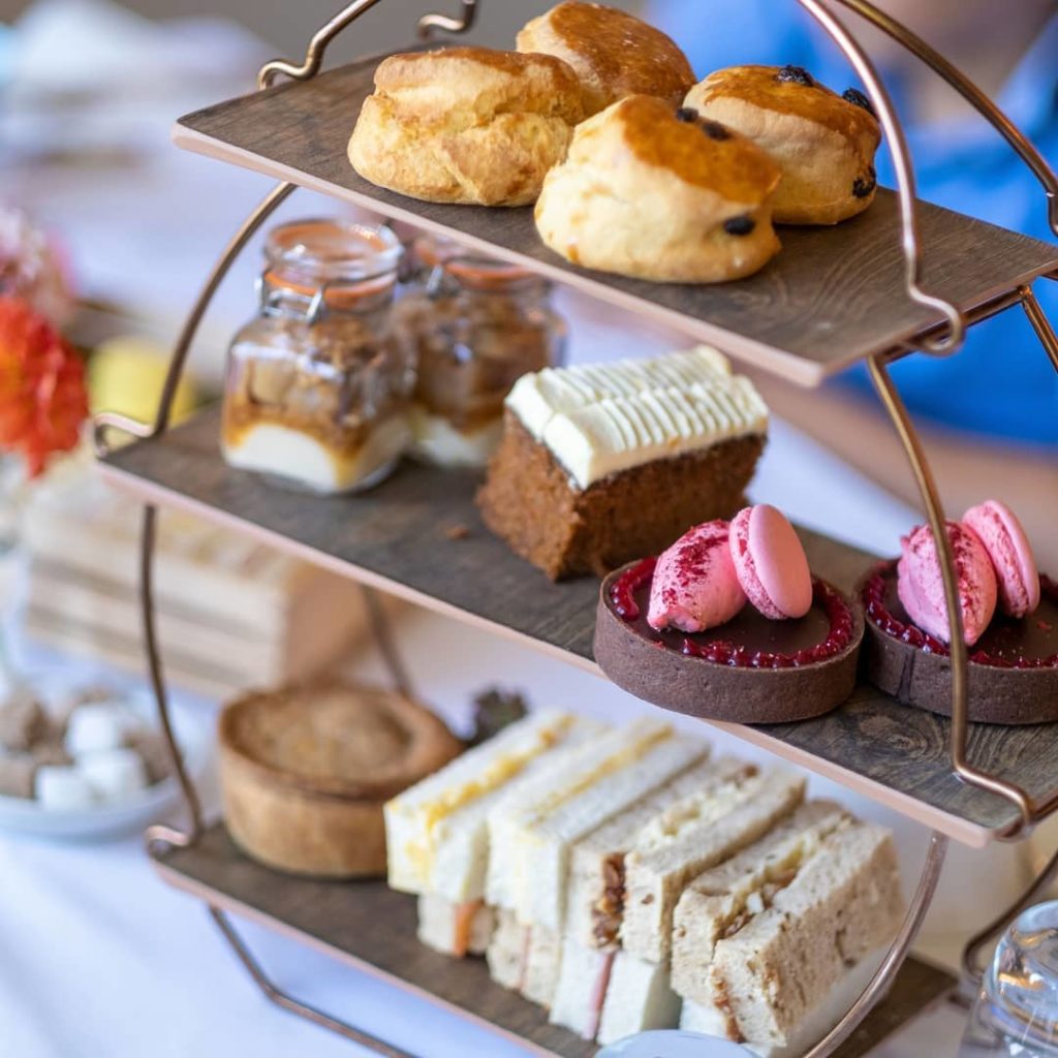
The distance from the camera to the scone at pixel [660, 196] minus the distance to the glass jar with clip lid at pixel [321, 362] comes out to -13.4 cm.
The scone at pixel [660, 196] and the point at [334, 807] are 25.6 cm apart.
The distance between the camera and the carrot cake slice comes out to 66.7 cm.
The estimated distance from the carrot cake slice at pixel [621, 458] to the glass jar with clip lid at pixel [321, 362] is 10.1 cm.
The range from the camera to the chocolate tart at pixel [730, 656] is 60.0 cm.
